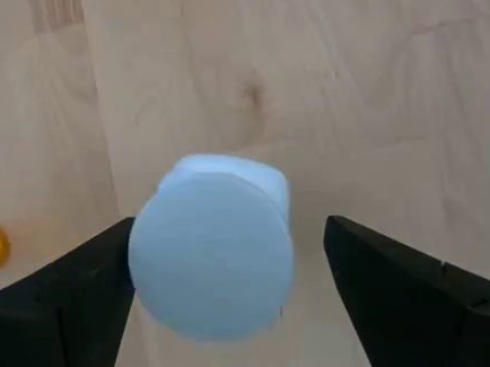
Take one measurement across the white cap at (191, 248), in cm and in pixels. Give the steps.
Actual span ≈ 3.6 cm
Opposite edges: (129, 248), (291, 248)
Apparent span = 291 - 129 = 162 px
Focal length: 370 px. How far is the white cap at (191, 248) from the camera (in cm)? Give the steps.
Distance = focal length × actual span / apparent span = 370 × 3.6 / 162 = 8.2 cm
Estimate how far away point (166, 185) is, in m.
0.08
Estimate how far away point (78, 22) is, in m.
0.18
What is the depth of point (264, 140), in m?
0.16
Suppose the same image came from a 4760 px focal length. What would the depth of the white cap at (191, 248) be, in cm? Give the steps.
Distance = focal length × actual span / apparent span = 4760 × 3.6 / 162 = 105.8 cm
